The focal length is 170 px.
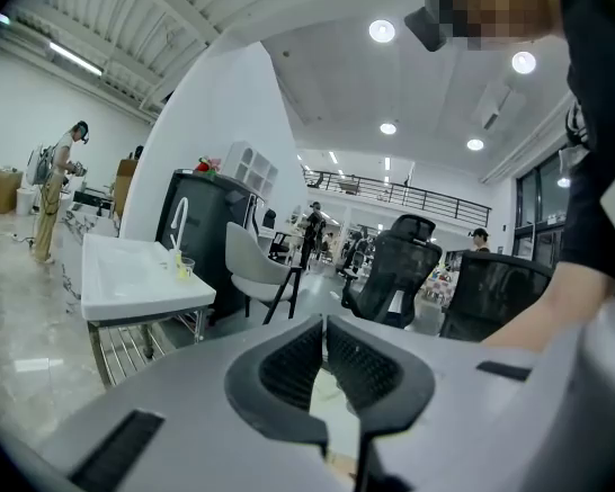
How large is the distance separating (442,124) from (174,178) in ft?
22.304

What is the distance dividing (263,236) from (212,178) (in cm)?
181.3

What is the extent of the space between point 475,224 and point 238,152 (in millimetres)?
6919

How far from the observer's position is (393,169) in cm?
576.8

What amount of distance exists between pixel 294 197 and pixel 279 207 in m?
0.656

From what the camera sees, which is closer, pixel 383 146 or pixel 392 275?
pixel 392 275

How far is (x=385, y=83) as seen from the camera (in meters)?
3.327

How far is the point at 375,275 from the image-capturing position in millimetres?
1118

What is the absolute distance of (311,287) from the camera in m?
2.881

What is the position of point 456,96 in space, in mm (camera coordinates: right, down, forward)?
(3979, -4039, 2550)

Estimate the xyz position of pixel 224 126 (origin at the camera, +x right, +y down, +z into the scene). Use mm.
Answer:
(-1212, -1657, 1977)

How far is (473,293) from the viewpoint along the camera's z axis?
0.622m

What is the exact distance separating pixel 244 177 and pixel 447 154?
257.33 inches

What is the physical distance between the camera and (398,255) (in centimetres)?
103.2

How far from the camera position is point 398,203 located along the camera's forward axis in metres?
5.655

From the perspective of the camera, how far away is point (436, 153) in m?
4.507

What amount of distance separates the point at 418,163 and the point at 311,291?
5817mm

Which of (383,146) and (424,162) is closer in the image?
(424,162)

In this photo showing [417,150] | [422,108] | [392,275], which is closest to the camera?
[392,275]

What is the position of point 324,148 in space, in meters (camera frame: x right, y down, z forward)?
(0.649, -3.935, 6.145)

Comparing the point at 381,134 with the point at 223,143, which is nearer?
the point at 223,143

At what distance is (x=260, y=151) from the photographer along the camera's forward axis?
2774 millimetres

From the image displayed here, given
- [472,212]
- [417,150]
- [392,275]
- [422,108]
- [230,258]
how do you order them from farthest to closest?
[417,150] > [472,212] > [422,108] > [392,275] > [230,258]
